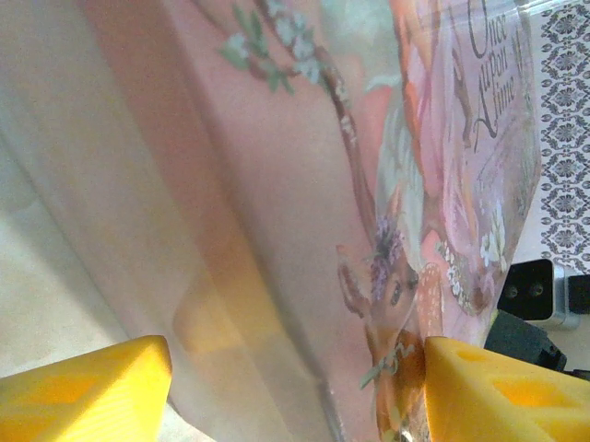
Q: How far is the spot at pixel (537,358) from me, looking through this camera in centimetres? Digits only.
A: 18.9
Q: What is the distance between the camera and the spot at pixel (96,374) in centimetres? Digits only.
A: 7.1
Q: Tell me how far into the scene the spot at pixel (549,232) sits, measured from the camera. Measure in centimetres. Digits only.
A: 62.6
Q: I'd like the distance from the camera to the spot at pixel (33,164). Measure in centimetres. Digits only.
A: 10.0
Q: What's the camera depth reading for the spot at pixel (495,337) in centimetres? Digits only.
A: 17.9
